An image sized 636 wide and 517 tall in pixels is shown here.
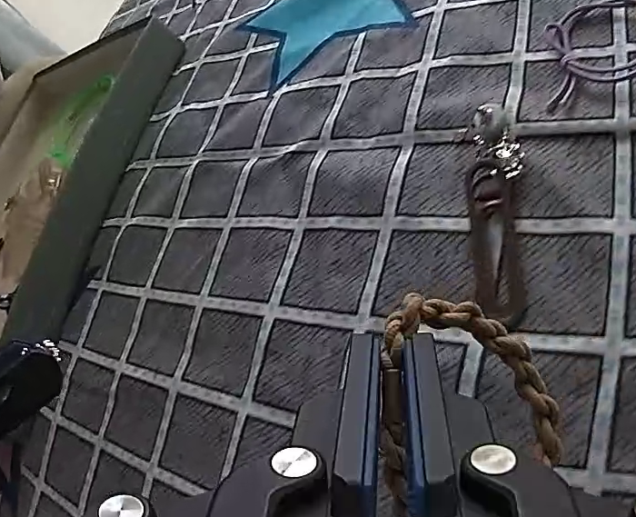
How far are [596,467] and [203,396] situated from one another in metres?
0.152

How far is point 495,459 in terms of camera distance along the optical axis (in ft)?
0.257

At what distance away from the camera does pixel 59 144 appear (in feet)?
1.324

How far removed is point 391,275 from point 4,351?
15.1 cm

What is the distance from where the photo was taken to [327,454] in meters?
0.085

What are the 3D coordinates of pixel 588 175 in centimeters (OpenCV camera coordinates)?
(9.0, -2.7, 17.0)

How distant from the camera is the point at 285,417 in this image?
0.197 metres

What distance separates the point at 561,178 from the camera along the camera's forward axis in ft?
0.575

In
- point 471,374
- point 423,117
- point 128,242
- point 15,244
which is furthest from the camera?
point 15,244

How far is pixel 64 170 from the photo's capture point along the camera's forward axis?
36.5cm

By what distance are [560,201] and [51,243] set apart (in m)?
0.268

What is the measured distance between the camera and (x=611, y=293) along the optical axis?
15.0 cm

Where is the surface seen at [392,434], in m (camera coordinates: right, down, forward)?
(0.016, 0.041, 0.124)

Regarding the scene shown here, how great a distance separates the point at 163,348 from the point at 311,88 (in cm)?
14.4

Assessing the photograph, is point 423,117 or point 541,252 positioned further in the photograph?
point 423,117

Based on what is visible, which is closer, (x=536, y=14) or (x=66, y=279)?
(x=536, y=14)

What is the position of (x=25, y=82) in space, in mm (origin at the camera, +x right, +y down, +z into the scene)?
(-450, -253, 734)

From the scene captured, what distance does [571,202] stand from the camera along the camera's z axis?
0.169 meters

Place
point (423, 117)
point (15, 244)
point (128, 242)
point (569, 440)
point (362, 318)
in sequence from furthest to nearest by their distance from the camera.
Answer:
1. point (15, 244)
2. point (128, 242)
3. point (423, 117)
4. point (362, 318)
5. point (569, 440)

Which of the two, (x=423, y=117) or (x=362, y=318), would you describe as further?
(x=423, y=117)

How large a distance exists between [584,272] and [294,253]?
0.115m

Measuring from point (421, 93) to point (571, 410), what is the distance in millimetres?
144

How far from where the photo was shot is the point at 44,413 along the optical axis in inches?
11.11
